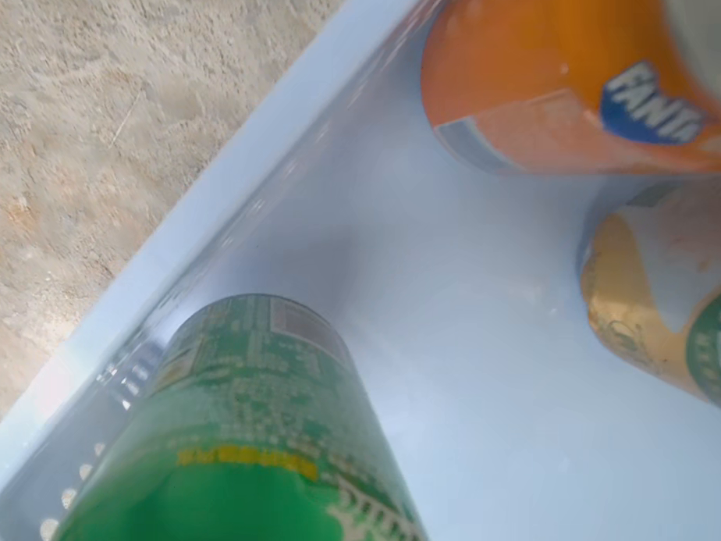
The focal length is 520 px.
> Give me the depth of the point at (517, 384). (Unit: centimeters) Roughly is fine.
It's 23 cm away.
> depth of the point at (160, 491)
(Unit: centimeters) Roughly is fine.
Its depth is about 6 cm.
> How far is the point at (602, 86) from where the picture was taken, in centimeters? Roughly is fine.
It's 11 cm away.
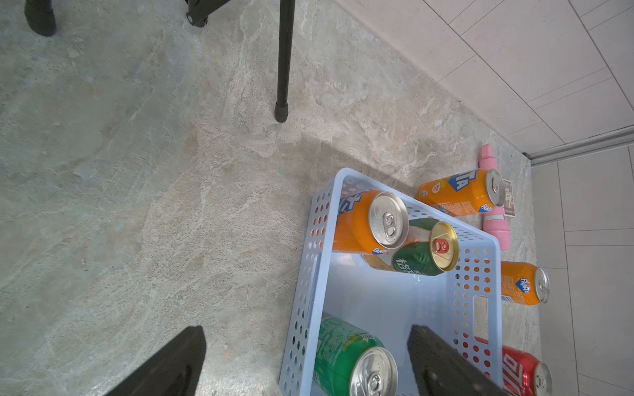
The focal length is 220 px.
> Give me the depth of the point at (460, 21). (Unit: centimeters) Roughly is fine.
It's 40 cm away.
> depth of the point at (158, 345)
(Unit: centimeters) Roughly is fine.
Its depth is about 21 cm.
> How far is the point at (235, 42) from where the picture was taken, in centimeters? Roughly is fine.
It's 29 cm away.
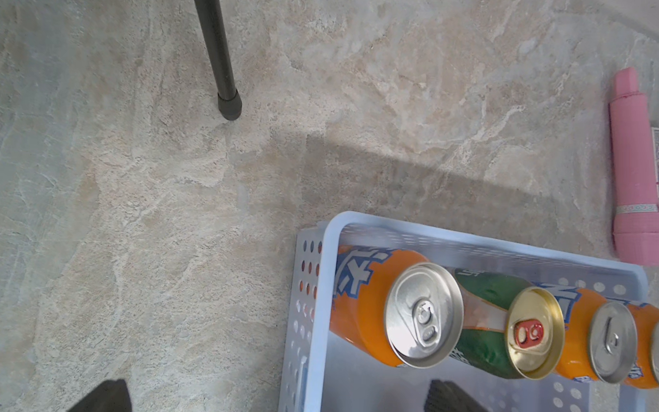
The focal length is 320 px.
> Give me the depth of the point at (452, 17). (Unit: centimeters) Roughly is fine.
It's 37 cm away.
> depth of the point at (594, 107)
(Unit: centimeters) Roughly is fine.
Its depth is about 48 cm.
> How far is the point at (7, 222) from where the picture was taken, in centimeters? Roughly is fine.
It's 18 cm away.
